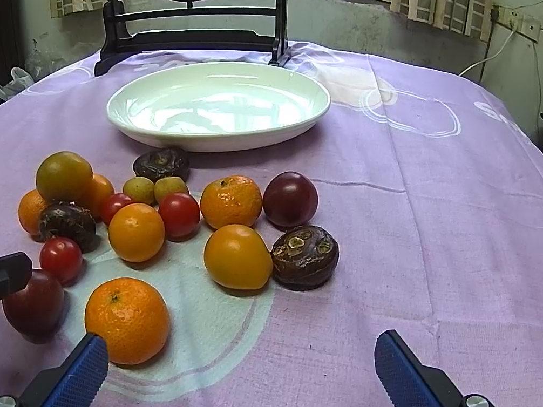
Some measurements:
Question: What's the dark wrinkled fruit at (305, 254)'s width?
1) 9 cm
2) 4 cm
Answer: 2)

Question: Which lies at a shorter distance from the camera: the dark brown fruit at (74, 222) or the tangerine at (125, 310)?
1) the tangerine
2) the dark brown fruit
Answer: 1)

Question: What is the true 3D distance from the white plate at (206, 108) to the dark brown fruit at (74, 222)?
1) 11 cm
2) 24 cm
3) 5 cm
Answer: 2)

